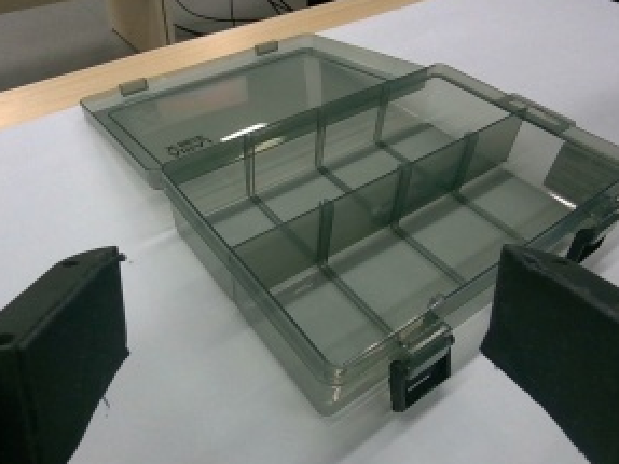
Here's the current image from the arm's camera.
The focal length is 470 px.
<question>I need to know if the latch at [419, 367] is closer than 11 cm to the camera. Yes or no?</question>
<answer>No</answer>
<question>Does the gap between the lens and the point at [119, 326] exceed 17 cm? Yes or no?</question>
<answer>No</answer>
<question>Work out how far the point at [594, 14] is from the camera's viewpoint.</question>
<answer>49.9 cm</answer>
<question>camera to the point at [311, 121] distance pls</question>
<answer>26.7 cm</answer>
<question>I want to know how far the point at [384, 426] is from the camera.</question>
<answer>17.9 cm</answer>
